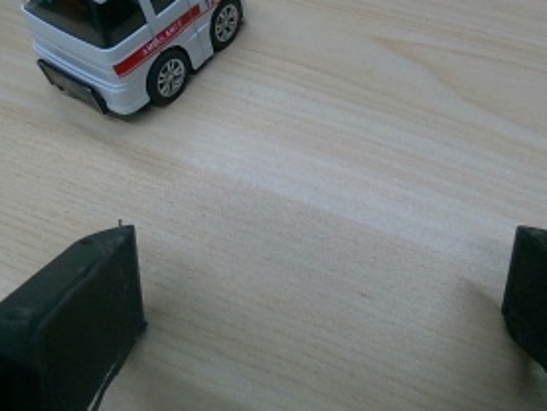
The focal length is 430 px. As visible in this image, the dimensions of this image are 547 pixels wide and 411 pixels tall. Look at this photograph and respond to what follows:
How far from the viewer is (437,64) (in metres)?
0.14

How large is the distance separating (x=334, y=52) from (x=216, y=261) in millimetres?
82

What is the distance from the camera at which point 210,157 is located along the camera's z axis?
123 mm

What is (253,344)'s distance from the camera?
0.315 ft

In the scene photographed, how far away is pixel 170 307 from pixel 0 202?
0.06 metres

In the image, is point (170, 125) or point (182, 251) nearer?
point (182, 251)

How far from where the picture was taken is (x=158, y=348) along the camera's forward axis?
3.80 inches

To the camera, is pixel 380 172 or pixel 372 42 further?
pixel 372 42

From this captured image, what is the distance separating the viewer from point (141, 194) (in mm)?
117

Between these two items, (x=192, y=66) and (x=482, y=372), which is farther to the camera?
(x=192, y=66)

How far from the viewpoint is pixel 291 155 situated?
0.403 ft

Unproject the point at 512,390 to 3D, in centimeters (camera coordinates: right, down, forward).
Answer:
(5.1, 4.0, 8.9)

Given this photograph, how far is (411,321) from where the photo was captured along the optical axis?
9.8 cm

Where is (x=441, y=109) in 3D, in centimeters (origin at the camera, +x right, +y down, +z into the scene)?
(5.1, -2.9, 13.0)

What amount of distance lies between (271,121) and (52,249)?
69mm

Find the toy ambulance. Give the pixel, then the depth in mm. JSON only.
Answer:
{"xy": [127, 34], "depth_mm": 112}

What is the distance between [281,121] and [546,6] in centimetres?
10.9

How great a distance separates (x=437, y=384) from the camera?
0.09 metres
